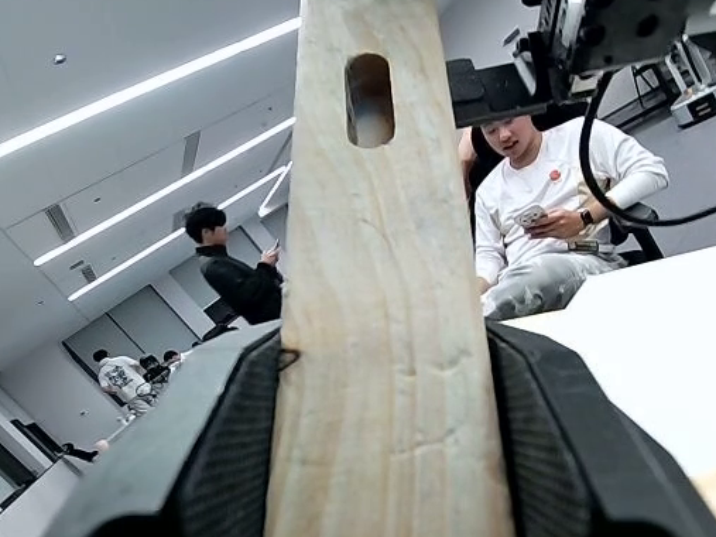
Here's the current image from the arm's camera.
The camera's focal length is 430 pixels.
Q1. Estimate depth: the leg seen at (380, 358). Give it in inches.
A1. 3.1 inches

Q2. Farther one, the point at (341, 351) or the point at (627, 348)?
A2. the point at (627, 348)

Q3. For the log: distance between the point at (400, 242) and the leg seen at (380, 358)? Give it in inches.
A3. 1.0 inches

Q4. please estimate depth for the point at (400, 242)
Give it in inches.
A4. 3.6 inches

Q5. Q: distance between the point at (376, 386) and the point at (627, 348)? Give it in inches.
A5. 22.3 inches

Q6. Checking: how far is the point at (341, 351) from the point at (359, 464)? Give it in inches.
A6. 0.8 inches

